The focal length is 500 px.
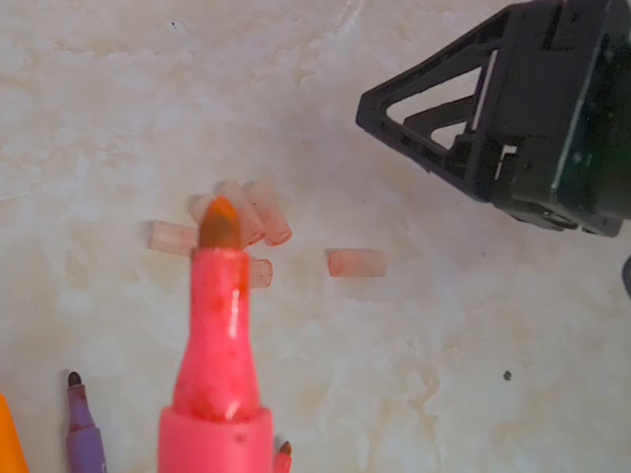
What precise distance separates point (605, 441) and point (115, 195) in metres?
0.337

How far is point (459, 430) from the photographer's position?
1.003ft

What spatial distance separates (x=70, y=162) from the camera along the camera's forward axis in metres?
0.268

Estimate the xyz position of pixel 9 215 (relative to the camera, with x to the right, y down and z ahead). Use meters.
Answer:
(-0.160, -0.011, 0.236)

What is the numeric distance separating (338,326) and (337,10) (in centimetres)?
28.8

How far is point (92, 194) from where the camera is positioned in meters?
0.265

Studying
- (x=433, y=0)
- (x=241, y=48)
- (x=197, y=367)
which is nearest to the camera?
(x=197, y=367)

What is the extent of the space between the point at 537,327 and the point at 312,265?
169 mm

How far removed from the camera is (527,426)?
0.331 metres

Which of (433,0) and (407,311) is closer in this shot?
(407,311)

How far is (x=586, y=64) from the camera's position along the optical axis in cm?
18.9

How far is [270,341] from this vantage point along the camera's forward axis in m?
0.275

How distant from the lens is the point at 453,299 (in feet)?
1.167

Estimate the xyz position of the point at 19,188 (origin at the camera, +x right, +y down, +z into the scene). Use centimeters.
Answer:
(-16.0, -2.5, 24.6)

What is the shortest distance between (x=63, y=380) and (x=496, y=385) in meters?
0.257

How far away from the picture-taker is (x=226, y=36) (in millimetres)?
384

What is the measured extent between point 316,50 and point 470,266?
0.198 metres

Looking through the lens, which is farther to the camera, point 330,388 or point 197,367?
point 330,388

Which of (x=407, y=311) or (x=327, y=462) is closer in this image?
(x=327, y=462)

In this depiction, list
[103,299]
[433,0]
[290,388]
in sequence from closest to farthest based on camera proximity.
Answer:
[103,299] → [290,388] → [433,0]

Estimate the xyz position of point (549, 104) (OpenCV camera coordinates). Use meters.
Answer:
(0.076, -0.041, 0.194)

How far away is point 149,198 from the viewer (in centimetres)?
28.2

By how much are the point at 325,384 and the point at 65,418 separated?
0.138 meters
